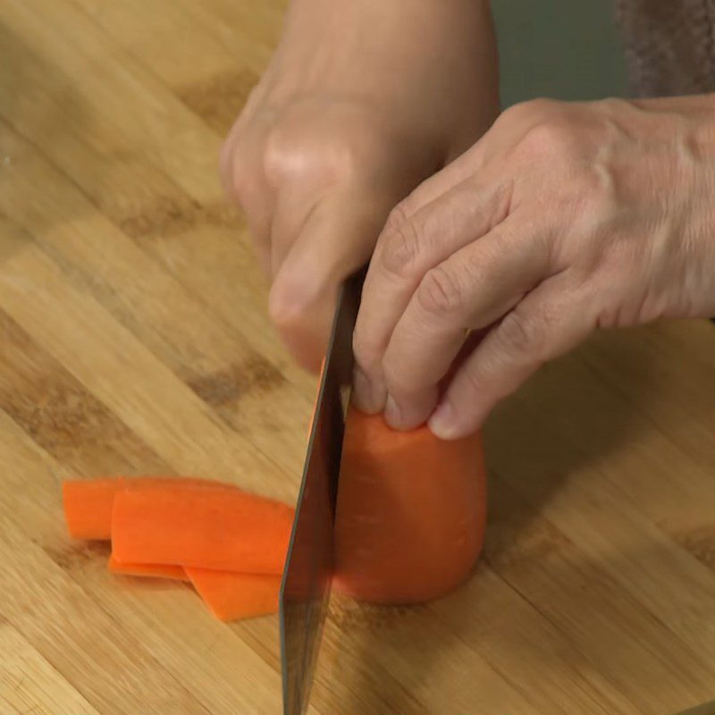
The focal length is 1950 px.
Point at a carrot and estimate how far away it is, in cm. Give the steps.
Pixel: (406, 511)
Edges: (402, 602), (411, 431)
Size in the image = √((411 − 402)² + (602 − 431)²) = 171 px
True size ≈ 5.3 cm
Depth = focal length × true size / size in the image = 1950 × 5.3 / 171 = 60.4 cm
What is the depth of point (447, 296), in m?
0.540
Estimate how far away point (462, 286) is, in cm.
53.7
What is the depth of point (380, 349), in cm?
57.2
